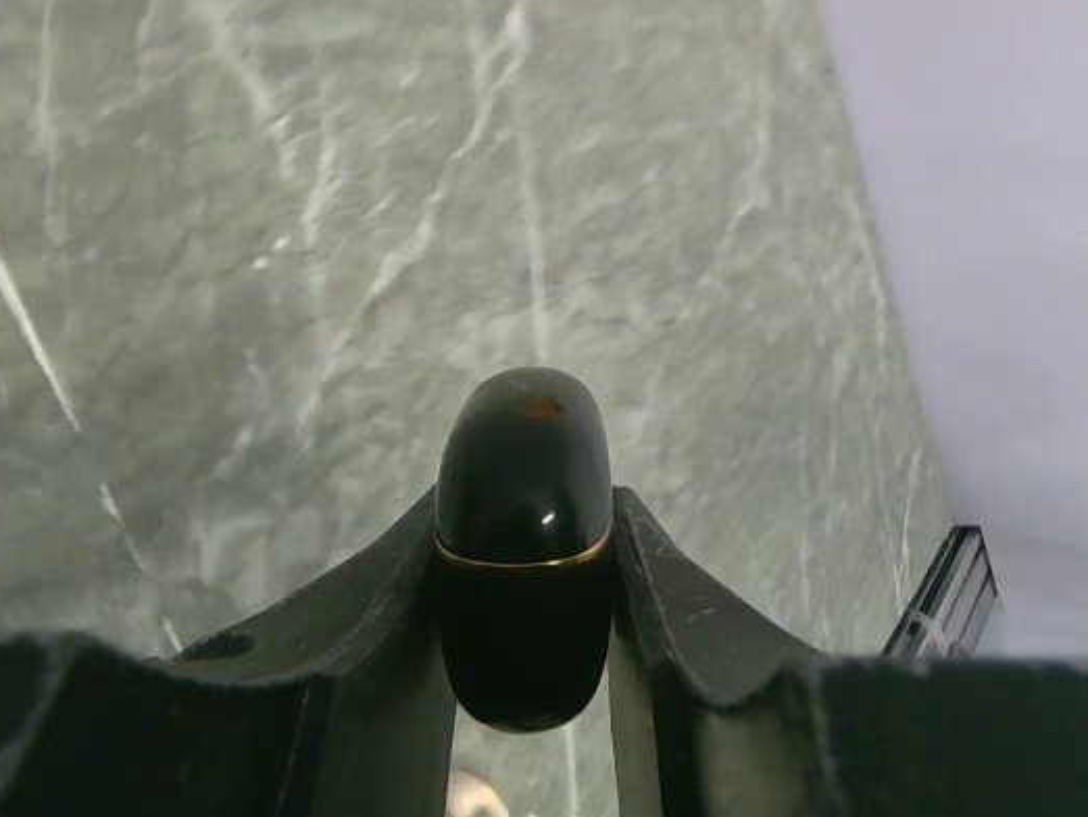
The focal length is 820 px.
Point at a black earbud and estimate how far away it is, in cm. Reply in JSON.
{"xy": [526, 472], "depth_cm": 11.6}
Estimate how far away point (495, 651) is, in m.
0.112
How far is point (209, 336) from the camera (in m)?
0.241
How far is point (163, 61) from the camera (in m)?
0.240
